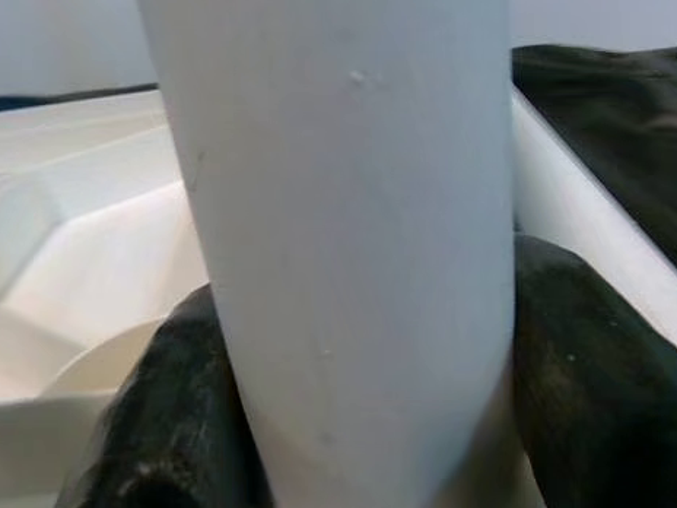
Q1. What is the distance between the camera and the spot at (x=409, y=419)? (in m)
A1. Looks like 0.065 m.

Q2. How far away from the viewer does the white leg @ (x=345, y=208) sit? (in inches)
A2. 2.2 in, roughly.

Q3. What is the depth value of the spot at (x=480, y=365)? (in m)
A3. 0.067 m from the camera.

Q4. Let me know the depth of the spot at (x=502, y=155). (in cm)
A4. About 6.2 cm from the camera.

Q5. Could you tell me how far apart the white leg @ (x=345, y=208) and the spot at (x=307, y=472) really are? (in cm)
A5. Best guess: 3.2 cm.

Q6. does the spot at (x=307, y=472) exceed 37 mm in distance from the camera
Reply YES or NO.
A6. YES.

